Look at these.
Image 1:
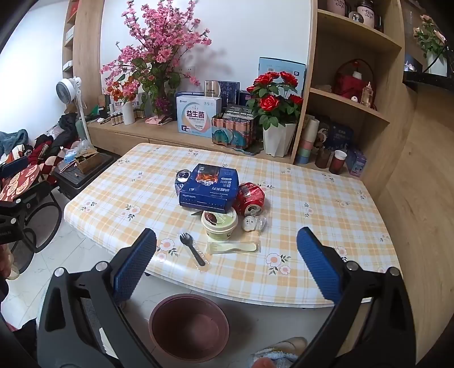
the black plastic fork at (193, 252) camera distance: 39.3 centimeters.
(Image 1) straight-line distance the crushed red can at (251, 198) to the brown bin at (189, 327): 61.9 centimeters.
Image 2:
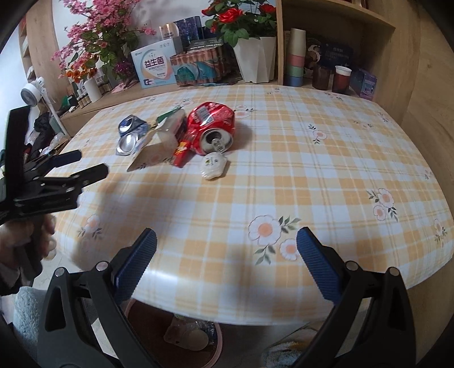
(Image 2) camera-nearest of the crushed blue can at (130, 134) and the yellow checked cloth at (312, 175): The yellow checked cloth.
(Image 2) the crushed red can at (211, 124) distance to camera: 25.8 centimeters.
